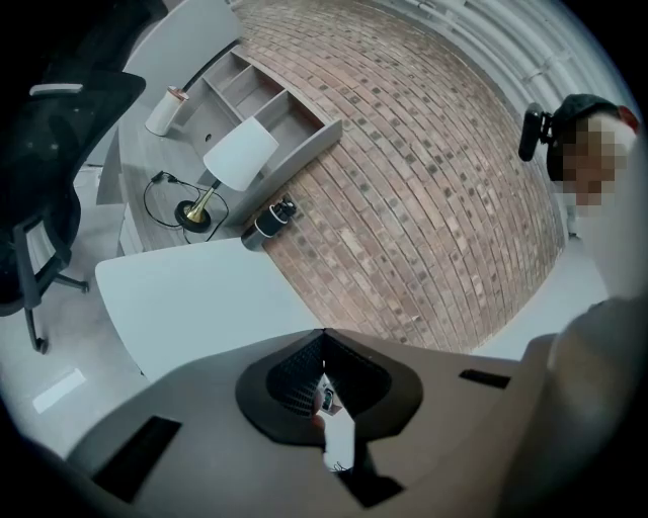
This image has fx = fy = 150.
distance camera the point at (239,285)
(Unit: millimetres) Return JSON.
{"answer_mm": 440}
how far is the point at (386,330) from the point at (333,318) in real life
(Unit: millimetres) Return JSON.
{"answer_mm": 263}
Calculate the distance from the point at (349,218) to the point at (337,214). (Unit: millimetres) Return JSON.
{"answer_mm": 50}
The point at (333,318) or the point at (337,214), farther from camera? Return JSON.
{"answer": "point at (333,318)"}
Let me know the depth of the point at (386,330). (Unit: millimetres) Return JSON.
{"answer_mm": 664}
